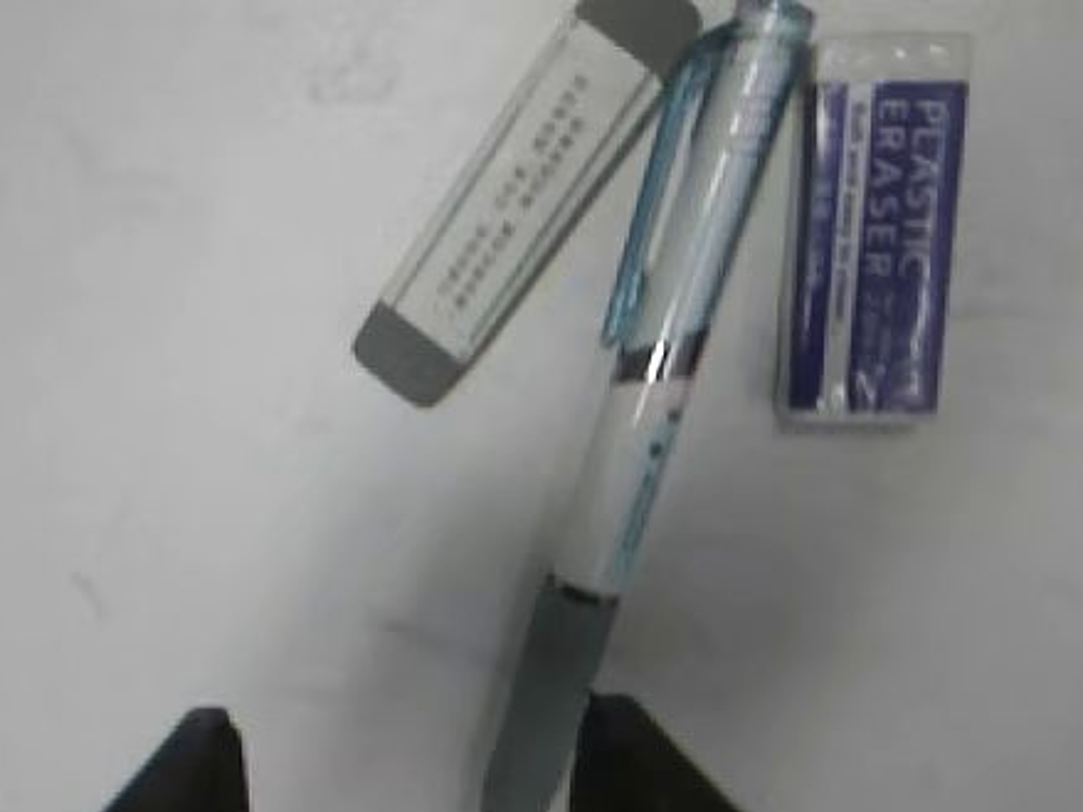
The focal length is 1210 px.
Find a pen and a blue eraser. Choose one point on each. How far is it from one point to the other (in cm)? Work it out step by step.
Pen: at (652, 445), depth ≈ 17.6 cm
Blue eraser: at (879, 235), depth ≈ 16.1 cm
Difference across the image ≈ 3.8 cm
Depth difference = 17.6 - 16.1 = 1.5 cm
Distance = √(difference across the image² + depth difference²) = √(3.8² + 1.5²) = 4.1 cm
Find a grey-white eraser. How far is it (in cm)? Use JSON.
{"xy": [514, 208], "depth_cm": 16.4}
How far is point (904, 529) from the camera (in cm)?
18.0
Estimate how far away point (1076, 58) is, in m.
0.163
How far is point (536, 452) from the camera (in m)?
0.183
